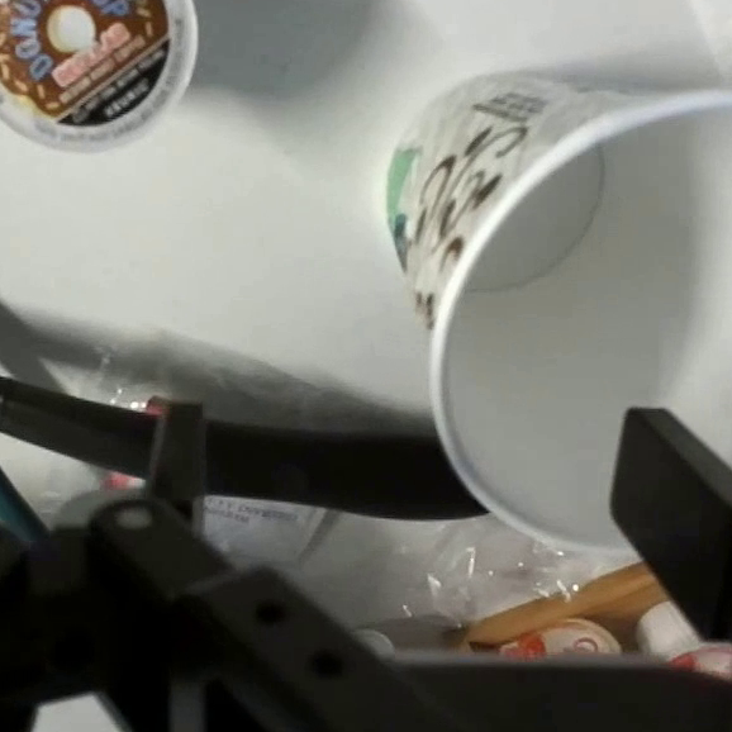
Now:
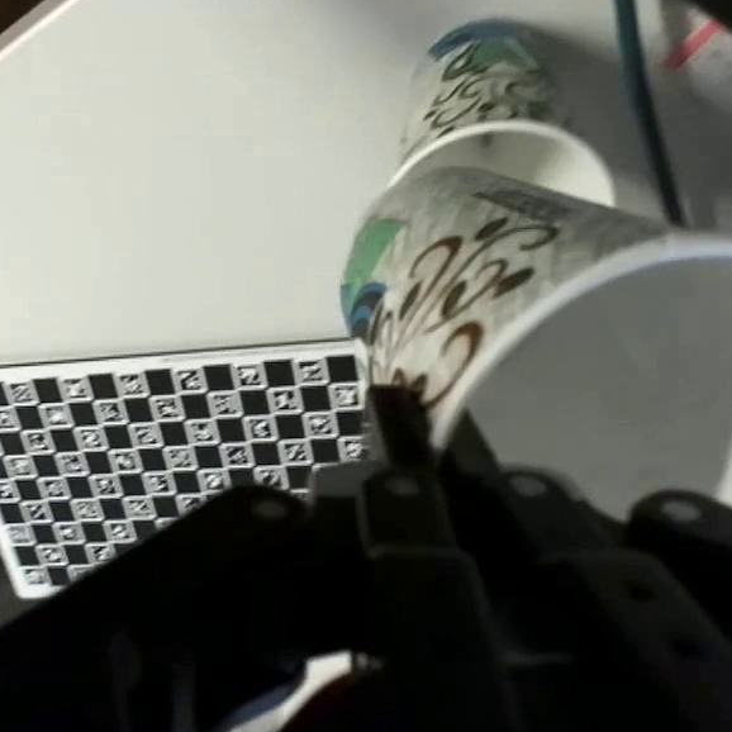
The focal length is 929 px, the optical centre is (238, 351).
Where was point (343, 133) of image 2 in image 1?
out of view
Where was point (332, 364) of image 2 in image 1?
out of view
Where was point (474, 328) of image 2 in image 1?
moved
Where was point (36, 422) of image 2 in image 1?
out of view
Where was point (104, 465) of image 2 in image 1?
out of view
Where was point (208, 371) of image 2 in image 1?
out of view
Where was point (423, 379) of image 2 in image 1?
moved
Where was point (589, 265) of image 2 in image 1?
moved
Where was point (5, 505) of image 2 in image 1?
out of view
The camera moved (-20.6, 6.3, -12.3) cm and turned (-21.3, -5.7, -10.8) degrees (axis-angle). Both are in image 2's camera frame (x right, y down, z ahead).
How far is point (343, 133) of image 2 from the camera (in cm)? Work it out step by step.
Same point in image 1: out of view, so can't triangulate
Estimated depth ≈ 47.0 cm
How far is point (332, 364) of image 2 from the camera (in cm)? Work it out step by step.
Same point in image 1: out of view, so can't triangulate
Estimated depth ≈ 57.2 cm
